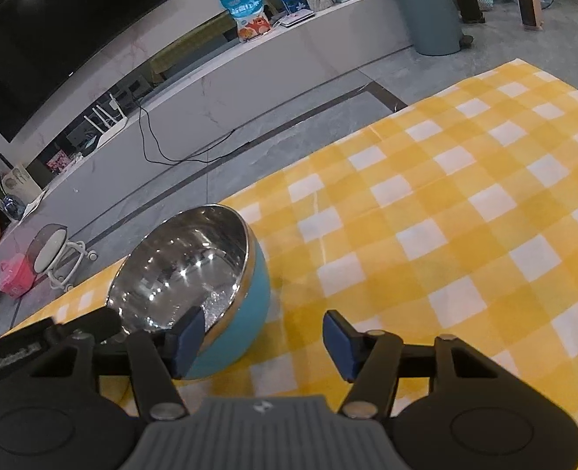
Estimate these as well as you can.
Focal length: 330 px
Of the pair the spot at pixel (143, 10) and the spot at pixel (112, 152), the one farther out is the spot at pixel (112, 152).
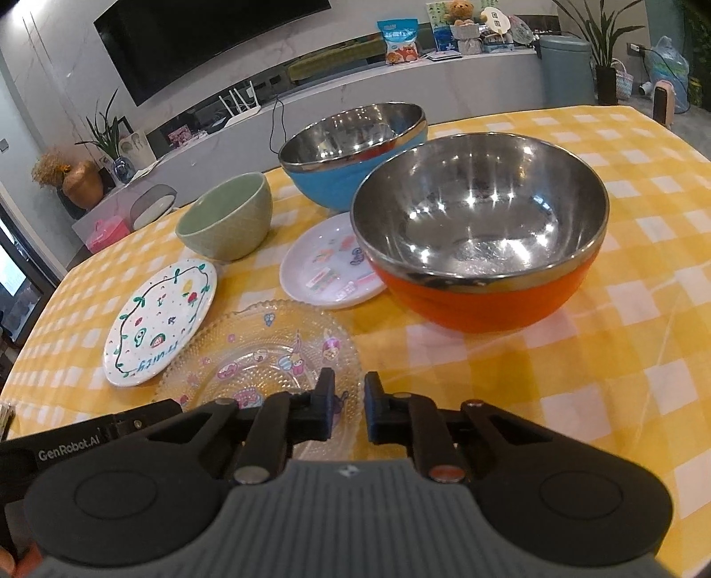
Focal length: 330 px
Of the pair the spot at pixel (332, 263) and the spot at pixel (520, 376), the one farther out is the spot at pixel (332, 263).
